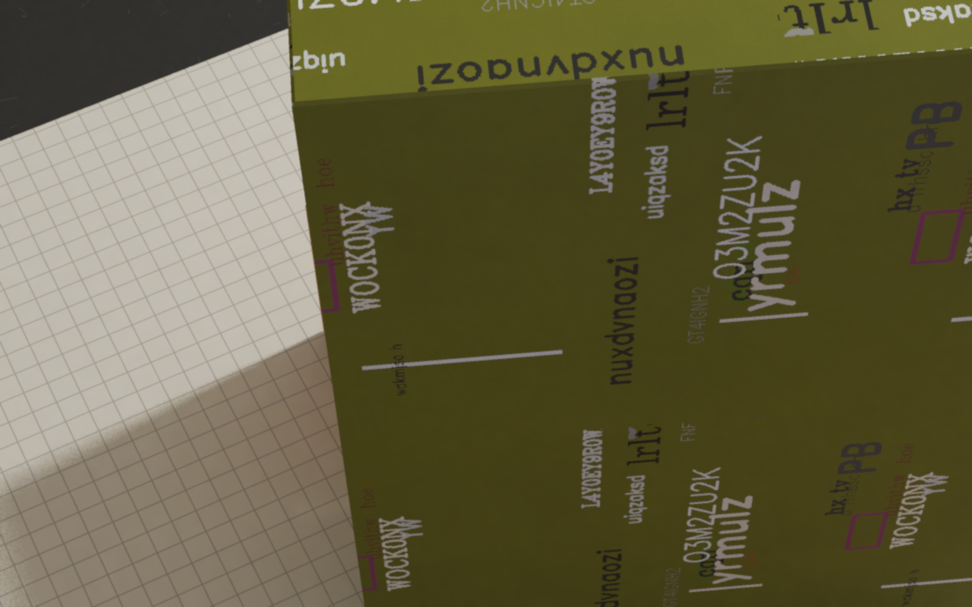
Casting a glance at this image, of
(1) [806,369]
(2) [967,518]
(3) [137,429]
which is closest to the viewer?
(1) [806,369]

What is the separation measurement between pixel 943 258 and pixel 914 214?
0.021 metres

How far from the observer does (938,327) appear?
576mm

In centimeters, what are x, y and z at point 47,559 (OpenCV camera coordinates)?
(-13.9, 8.1, 74.1)

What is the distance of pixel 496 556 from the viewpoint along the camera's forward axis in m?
0.658

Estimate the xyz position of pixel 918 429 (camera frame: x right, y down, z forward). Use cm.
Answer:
(11.4, 3.3, 61.8)

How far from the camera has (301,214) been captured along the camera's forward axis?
2.668ft

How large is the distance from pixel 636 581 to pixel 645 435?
84 millimetres

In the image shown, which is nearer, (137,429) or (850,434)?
(850,434)

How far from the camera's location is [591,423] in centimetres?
60.1

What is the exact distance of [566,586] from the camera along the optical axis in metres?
0.677

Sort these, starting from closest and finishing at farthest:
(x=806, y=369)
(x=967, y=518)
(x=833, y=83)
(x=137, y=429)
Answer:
(x=833, y=83) < (x=806, y=369) < (x=967, y=518) < (x=137, y=429)

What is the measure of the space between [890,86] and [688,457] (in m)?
0.156

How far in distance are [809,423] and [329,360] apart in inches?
5.17

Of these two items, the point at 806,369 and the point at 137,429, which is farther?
the point at 137,429

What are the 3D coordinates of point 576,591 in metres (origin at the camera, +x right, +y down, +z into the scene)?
(0.026, 0.084, 0.680)

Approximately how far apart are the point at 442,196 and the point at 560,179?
0.086 ft

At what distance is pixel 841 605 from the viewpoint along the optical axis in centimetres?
70.3

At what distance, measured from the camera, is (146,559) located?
0.740 m

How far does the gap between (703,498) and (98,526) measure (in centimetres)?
21.3

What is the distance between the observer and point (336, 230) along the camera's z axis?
0.521m

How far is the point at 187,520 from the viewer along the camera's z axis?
0.747m

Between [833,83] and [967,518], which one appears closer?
[833,83]
